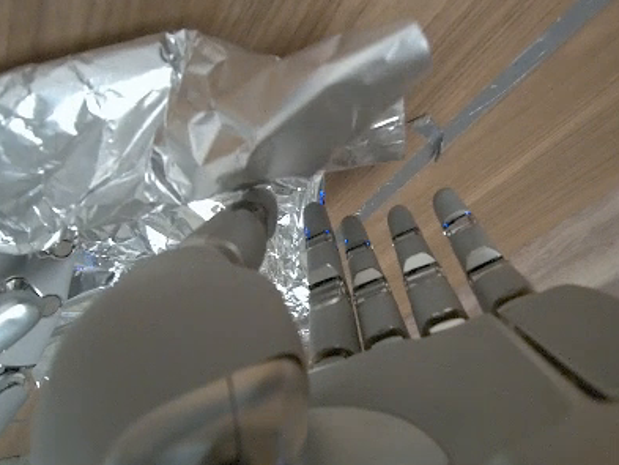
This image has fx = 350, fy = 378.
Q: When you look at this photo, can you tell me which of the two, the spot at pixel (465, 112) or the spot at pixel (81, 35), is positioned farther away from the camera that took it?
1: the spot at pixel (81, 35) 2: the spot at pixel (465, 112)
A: 2
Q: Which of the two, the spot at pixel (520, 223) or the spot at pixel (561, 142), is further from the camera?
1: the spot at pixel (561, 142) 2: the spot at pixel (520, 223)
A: 2
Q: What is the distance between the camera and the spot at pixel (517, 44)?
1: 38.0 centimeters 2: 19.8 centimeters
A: 2
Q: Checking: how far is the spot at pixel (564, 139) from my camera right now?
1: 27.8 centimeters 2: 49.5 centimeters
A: 1
